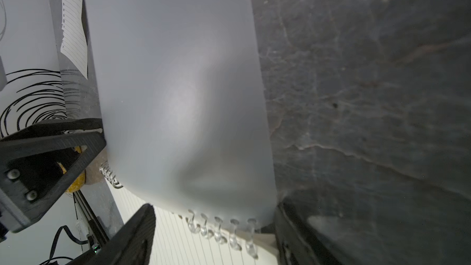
Is the lined page at [73, 45] within a radius of 0.24 m around the gripper fingertips? (Y/N)

N.

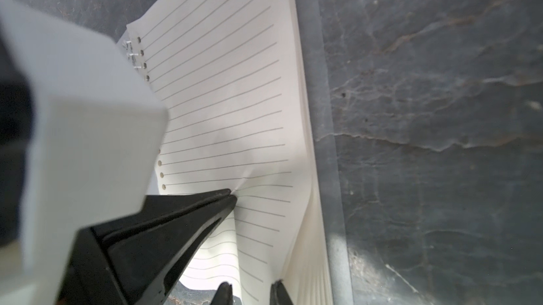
Is the notebook within a radius of 0.06 m around the gripper fingertips? (Y/N)

N.

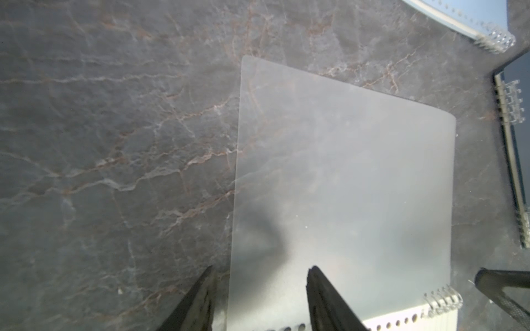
Is the notebook at [343, 197] within a radius of 0.038 m around the gripper fingertips? (Y/N)

N.

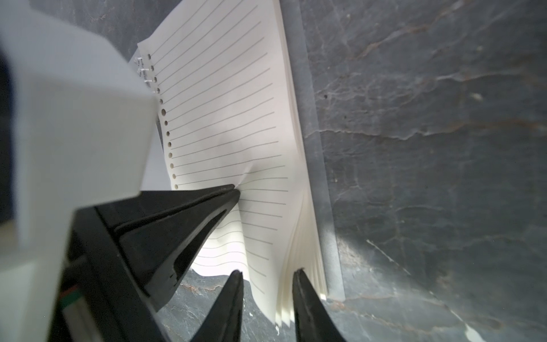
Is the notebook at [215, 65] within a radius of 0.33 m around the gripper fingertips? (Y/N)

Y.

